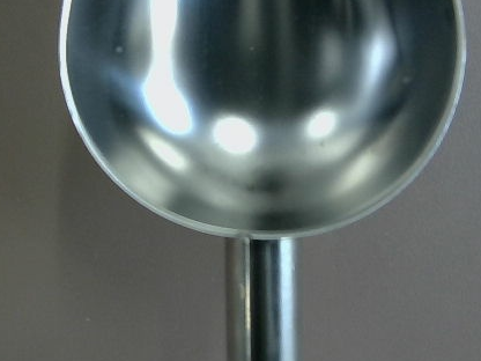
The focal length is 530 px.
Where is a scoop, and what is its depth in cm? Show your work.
Pixel: (264, 53)
Edge pixels: (76, 126), (446, 126)
Span in pixels = 446 − 76 = 370 px
True span ≈ 9.8 cm
Depth = focal length × true span / span in pixels = 530 × 9.8 / 370 = 14.0 cm
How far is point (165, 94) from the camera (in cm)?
14.5
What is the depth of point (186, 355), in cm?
23.2
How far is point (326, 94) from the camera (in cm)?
14.6
